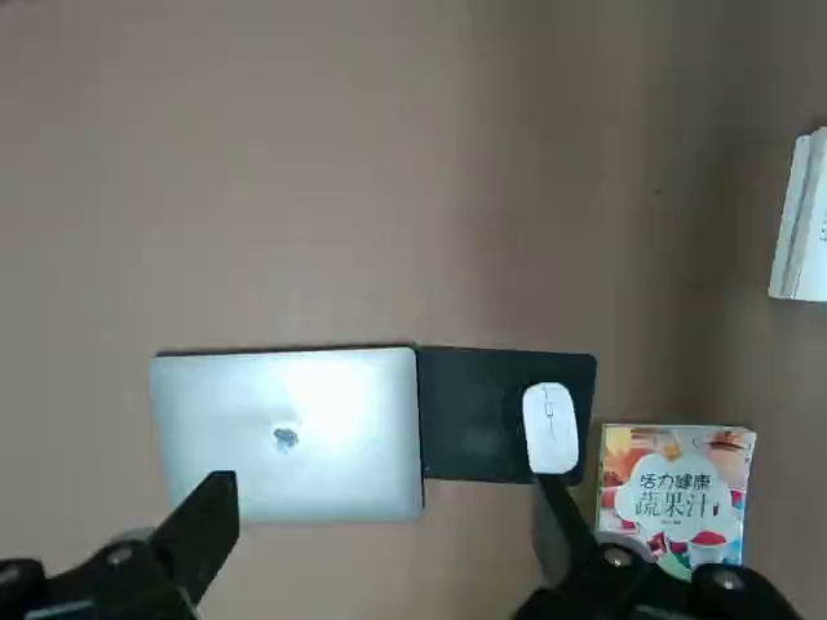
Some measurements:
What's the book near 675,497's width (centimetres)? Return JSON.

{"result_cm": 17.7}

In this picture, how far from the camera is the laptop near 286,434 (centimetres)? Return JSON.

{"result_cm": 57.9}

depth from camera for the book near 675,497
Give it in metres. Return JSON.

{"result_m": 0.589}

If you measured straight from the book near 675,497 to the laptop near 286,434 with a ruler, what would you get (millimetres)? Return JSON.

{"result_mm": 464}

